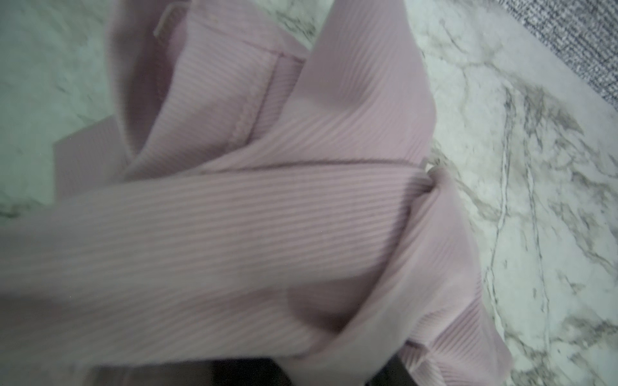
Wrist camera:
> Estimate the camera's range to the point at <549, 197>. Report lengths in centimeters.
18.8 centimeters
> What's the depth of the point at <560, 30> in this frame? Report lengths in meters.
0.239 meters
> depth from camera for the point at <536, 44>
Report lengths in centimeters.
21.9 centimeters
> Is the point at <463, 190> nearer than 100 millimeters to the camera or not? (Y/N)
N
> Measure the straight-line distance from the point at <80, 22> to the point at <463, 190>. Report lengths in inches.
9.6 inches
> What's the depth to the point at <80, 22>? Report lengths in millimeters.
106 millimeters
